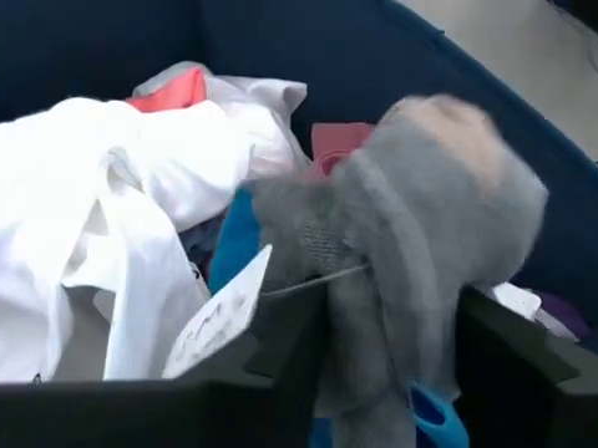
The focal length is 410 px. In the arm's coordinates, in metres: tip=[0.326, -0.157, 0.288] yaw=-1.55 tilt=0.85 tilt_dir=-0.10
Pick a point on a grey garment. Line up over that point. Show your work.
Grey garment: at (426, 213)
Spot straight below the gripper: (385, 295)
Gap right in the image ≈ 0.001 m
Gap up in the image ≈ 0.007 m
Image right, in the arm's axes = (cos(yaw), sin(yaw)) = (cos(-1.55), sin(-1.55)) = (0.021, -1.000)
Image up, in the arm's axes = (-sin(yaw), cos(yaw)) = (1.000, 0.021)
Move = gap right × image right + gap up × image up = 0.001 × (0.021, -1.000) + 0.007 × (1.000, 0.021) = (0.007, -0.001) m
Target = tip + move = (0.326, -0.157) + (0.007, -0.001) = (0.333, -0.158) m
Distance to move = √(0.007² + (-0.001)²) = 0.007 m
Already lined up (within 0.02 m)? 0.007 < 0.02, so yes
